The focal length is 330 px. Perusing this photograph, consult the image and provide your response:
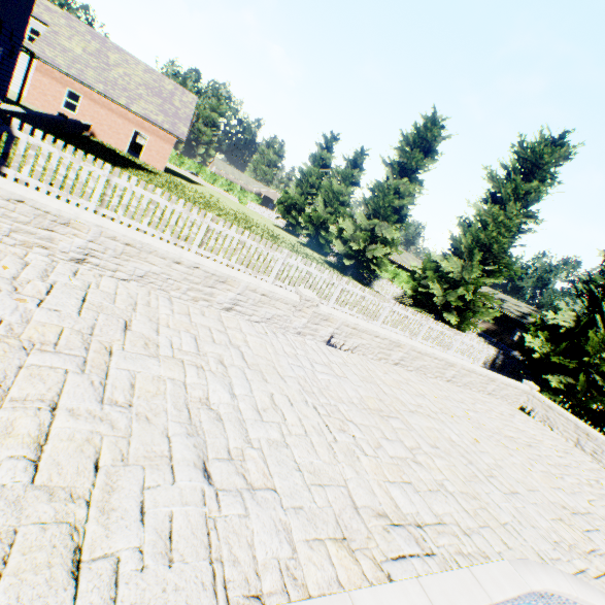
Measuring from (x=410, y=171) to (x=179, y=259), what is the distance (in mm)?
22972

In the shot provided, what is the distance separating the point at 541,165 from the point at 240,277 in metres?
17.3

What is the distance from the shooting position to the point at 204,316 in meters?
5.80

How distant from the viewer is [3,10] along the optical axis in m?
13.8

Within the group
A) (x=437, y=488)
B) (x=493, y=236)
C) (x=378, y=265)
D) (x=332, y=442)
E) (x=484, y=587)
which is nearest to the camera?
(x=484, y=587)

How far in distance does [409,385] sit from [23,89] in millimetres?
26659

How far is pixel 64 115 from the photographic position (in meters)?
18.1

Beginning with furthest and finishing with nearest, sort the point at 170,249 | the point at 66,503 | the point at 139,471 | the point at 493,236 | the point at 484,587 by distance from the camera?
the point at 493,236, the point at 170,249, the point at 484,587, the point at 139,471, the point at 66,503

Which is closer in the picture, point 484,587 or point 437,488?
point 484,587

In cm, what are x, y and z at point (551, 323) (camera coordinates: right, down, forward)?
(1129, 93, 1485)

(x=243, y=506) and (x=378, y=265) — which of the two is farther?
(x=378, y=265)

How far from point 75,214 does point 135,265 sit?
3.51 ft

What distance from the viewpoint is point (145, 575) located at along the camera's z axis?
2031mm

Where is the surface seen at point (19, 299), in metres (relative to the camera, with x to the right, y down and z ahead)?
(-3.18, -0.04, 3.73)

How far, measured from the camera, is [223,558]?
2.34 m

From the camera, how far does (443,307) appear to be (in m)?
17.7

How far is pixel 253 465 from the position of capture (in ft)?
10.7

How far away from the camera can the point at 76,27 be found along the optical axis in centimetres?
2675

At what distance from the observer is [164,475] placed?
2.68 m

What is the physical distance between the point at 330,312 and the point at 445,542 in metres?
4.52

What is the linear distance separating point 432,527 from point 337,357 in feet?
12.9

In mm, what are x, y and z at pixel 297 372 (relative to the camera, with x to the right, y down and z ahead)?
(-83, 1188, 5636)

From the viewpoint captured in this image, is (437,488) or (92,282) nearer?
(437,488)
